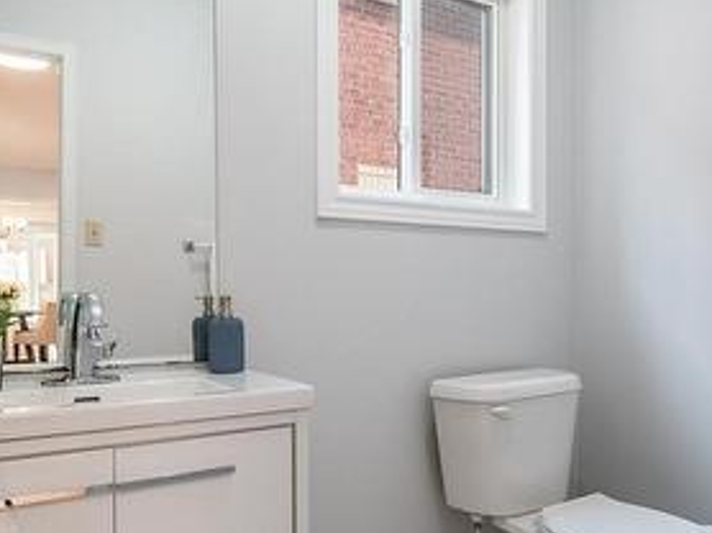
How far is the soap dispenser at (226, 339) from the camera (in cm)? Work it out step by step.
Edge pixels: (226, 295), (226, 374)
Physical size ~ 18.8 cm
Apparent size = 374 - 295 = 79 px
Focal length ~ 620 px
Depth = focal length * physical size / apparent size = 620 * 18.8 / 79 = 147.5 cm
